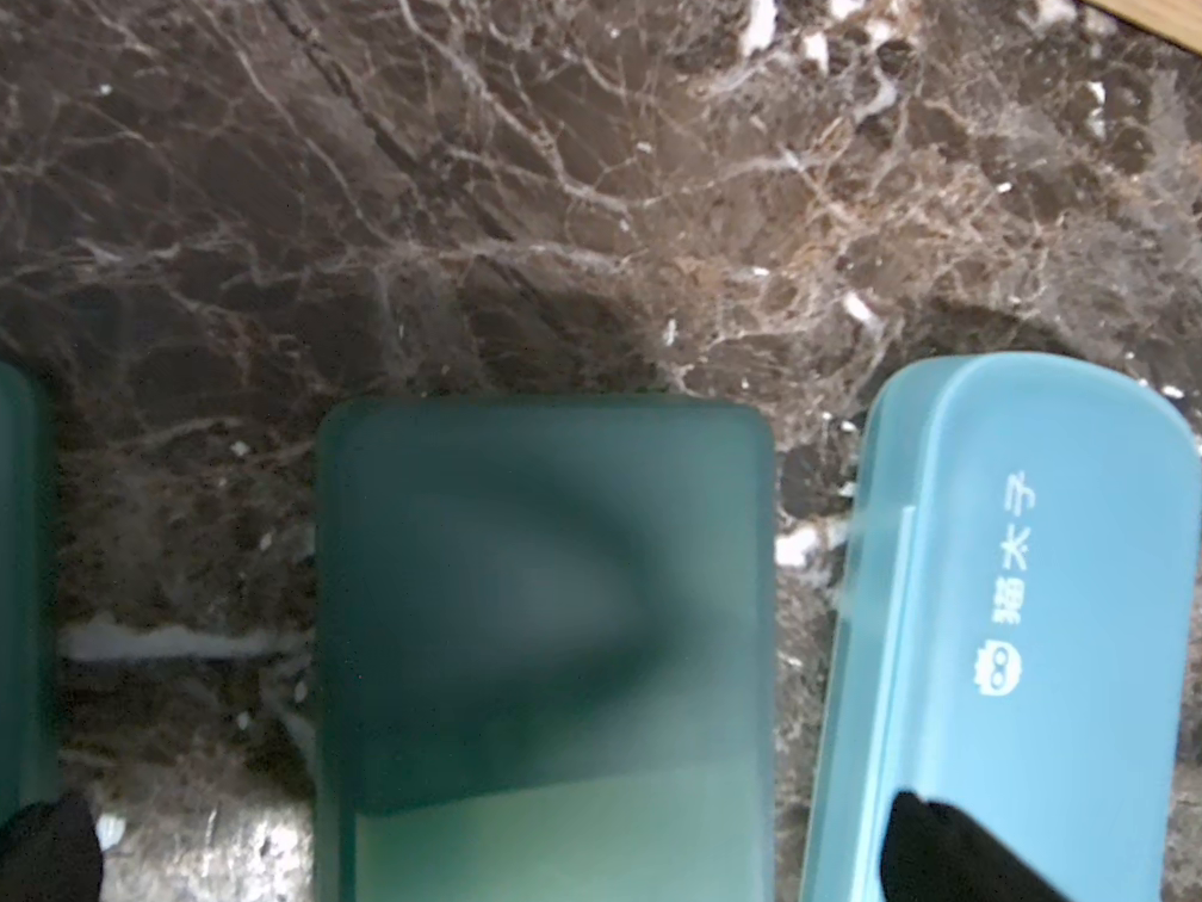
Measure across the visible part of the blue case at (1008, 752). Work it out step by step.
Physical size ≈ 7.0 cm
Edge pixels: (825, 726), (1171, 775)
Apparent size = √((1171 − 825)² + (775 − 726)²) = 349 px
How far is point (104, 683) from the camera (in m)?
0.119
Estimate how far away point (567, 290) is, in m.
0.142
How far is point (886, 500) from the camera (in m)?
0.152
